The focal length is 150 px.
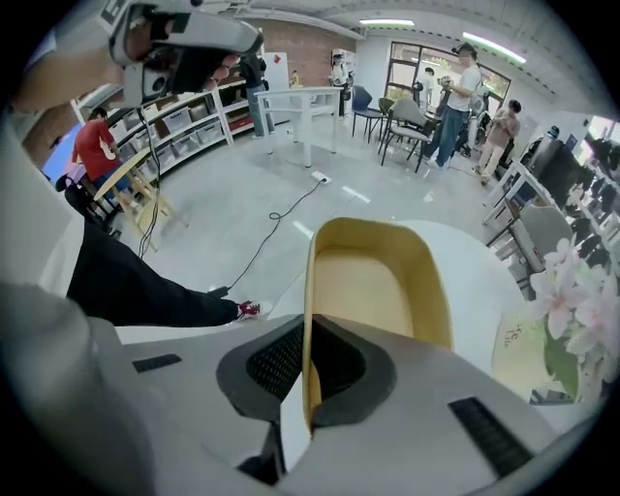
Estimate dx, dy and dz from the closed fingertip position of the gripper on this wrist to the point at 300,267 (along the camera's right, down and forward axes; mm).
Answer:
(-61, 88, 795)

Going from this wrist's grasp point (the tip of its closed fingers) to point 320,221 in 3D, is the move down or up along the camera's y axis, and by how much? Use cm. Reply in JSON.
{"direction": "up", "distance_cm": 23.3}

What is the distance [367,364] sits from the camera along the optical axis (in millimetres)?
57

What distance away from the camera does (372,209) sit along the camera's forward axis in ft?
3.765

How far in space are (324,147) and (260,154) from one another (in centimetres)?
90.0

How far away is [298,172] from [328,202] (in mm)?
572

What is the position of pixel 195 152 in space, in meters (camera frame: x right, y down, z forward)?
(-2.180, -1.734, 2.041)

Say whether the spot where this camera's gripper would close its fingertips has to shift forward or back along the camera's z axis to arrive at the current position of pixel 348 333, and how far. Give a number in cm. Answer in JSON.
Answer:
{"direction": "back", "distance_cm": 3.6}

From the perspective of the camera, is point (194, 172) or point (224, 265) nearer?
point (224, 265)

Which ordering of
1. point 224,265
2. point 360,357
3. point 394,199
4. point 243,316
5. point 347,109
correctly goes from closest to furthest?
point 360,357, point 243,316, point 224,265, point 394,199, point 347,109

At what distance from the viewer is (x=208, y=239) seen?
1.049m

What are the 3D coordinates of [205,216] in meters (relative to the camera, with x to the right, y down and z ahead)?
(-1.001, -0.271, 1.199)

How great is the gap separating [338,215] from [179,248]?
1.381 metres

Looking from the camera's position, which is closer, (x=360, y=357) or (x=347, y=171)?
(x=360, y=357)

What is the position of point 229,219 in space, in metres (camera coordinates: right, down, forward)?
(-0.711, -0.222, 1.156)

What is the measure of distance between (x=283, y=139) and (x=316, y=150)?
2.462 ft

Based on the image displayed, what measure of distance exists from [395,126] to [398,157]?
19.94 inches

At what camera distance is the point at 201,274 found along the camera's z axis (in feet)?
2.923

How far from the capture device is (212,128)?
199.0 cm

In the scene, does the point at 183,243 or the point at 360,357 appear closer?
the point at 360,357

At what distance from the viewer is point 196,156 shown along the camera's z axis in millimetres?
2156

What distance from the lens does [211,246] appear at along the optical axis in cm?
101.4

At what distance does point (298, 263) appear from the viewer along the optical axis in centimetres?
92.1

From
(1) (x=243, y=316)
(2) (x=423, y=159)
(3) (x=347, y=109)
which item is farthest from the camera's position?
(3) (x=347, y=109)

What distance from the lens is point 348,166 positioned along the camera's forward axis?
4.990 feet

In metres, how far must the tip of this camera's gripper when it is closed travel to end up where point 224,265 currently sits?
1.018

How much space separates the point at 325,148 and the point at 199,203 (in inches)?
67.47
